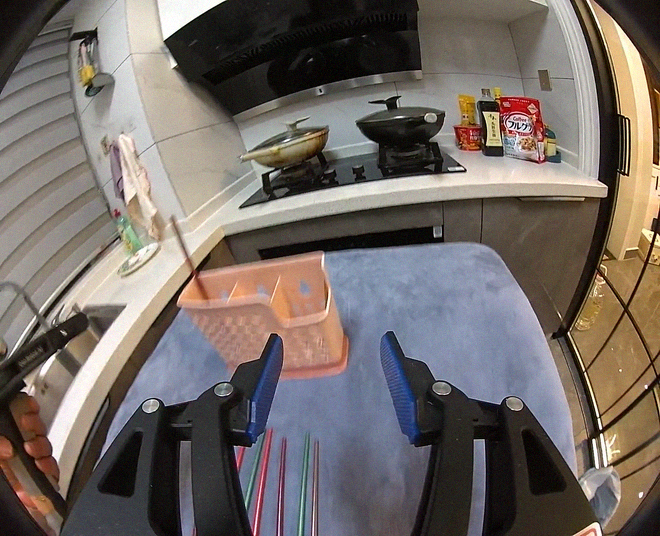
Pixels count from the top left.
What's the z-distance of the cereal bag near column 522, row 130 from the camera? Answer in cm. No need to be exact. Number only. 62
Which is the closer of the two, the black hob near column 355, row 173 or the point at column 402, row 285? point at column 402, row 285
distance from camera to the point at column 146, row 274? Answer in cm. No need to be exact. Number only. 63
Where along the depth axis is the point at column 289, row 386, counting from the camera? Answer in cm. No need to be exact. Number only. 32
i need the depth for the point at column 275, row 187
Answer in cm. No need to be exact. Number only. 90
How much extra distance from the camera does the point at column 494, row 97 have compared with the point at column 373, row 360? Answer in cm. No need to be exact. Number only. 31
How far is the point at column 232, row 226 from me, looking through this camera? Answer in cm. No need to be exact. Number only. 77
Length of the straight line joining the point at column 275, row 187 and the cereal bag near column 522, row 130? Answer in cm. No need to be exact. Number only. 97
